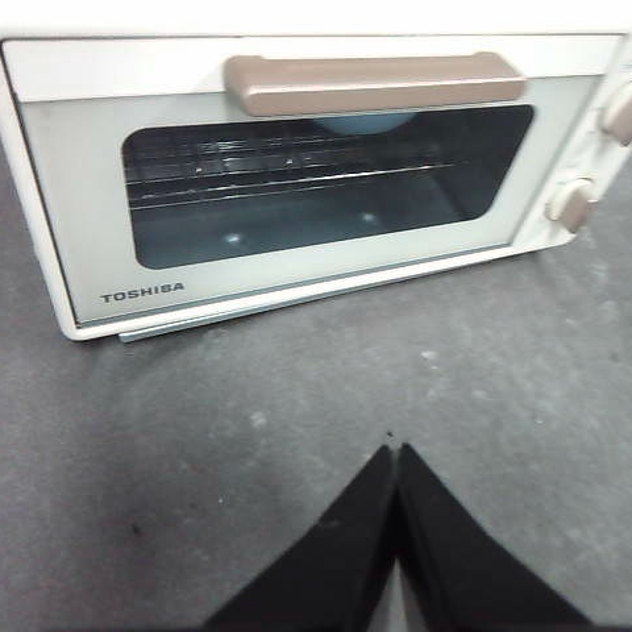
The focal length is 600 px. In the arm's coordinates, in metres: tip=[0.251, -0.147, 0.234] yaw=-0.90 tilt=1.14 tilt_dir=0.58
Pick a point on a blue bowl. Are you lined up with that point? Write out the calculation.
Blue bowl: pixel (361, 125)
Spot straight below the gripper: below the image
Gap right in the image ~ -0.011 m
Gap up in the image ~ 0.214 m
Image right, in the arm's axes = (cos(yaw), sin(yaw)) = (cos(-0.90), sin(-0.90)) = (0.622, -0.783)
Image up, in the arm's axes = (-sin(yaw), cos(yaw)) = (0.783, 0.622)
Move = gap right * image right + gap up * image up = -0.011 * (0.622, -0.783) + 0.214 * (0.783, 0.622) = (0.161, 0.142) m
Target = tip + move = (0.251, -0.147) + (0.161, 0.142) = (0.412, -0.005) m
Length of the move = sqrt(0.161**2 + 0.142**2) = 0.215 m
Lined up (within 0.02 m)? 0.215 >= 0.02, so no
